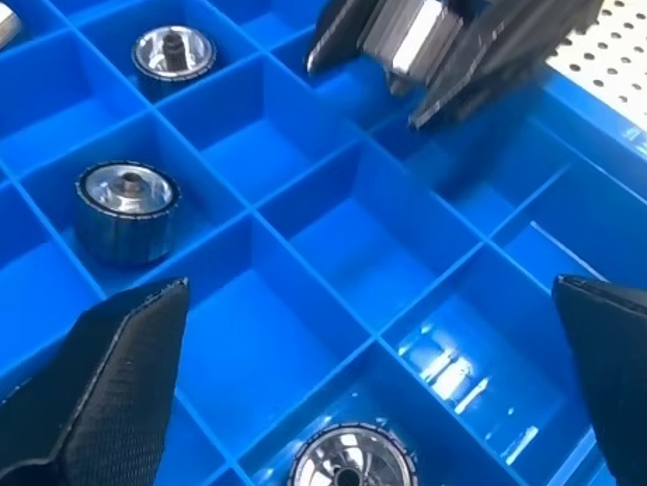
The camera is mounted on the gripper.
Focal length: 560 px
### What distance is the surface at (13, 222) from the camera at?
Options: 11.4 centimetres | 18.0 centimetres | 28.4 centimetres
18.0 centimetres

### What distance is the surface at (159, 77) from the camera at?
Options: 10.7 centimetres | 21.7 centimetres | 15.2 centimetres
21.7 centimetres

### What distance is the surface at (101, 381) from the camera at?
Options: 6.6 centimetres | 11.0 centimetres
6.6 centimetres

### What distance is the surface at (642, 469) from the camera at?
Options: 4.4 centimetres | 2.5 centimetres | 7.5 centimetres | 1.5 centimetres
7.5 centimetres

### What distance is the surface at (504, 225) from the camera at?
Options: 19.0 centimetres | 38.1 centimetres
19.0 centimetres

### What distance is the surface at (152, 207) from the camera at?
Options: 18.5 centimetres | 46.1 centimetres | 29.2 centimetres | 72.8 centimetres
18.5 centimetres

